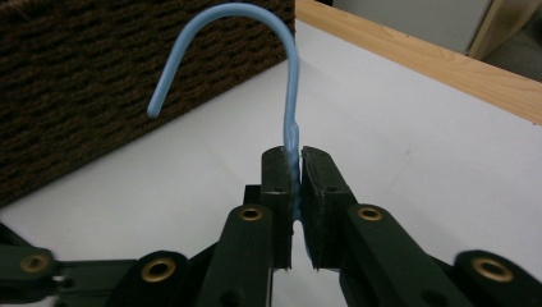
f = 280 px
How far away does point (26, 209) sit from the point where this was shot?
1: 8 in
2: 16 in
1
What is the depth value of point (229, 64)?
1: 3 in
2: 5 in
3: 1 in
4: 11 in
4
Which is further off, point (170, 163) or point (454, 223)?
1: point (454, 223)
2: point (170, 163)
2
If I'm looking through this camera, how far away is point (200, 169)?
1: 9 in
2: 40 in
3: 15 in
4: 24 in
1
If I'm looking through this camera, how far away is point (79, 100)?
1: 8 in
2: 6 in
1
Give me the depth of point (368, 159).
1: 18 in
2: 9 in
2
